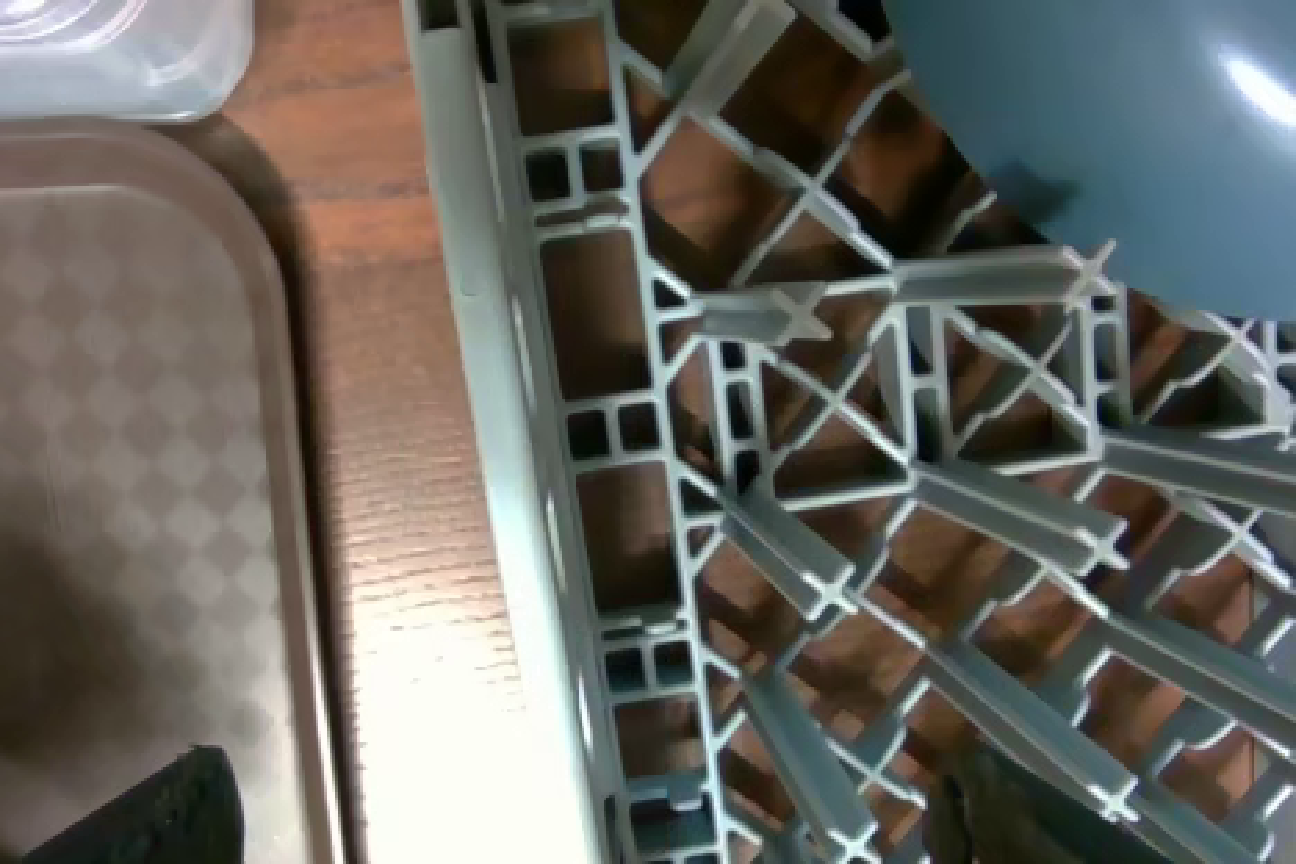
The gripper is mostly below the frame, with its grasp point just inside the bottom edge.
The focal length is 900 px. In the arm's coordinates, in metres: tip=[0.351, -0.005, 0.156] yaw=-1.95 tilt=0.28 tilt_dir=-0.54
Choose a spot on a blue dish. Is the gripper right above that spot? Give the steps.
Blue dish: at (1189, 139)
Spot straight below the gripper: (552, 635)
Error right in the picture: about 0.111 m
Error up in the picture: about 0.087 m
Picture right, in the arm's axes = (cos(yaw), sin(yaw)) = (cos(-1.95), sin(-1.95)) = (-0.370, -0.929)
Picture up, in the arm's axes = (-sin(yaw), cos(yaw)) = (0.929, -0.370)
Move = error right * picture right + error up * picture up = 0.111 * (-0.370, -0.929) + 0.087 * (0.929, -0.370) = (0.040, -0.135) m
Goal = tip + move = (0.351, -0.005) + (0.040, -0.135) = (0.391, -0.140) m
Distance to move = sqrt(0.040^2 + (-0.135)^2) = 0.141 m
Lined up (within 0.02 m)? 0.141 >= 0.02, so no
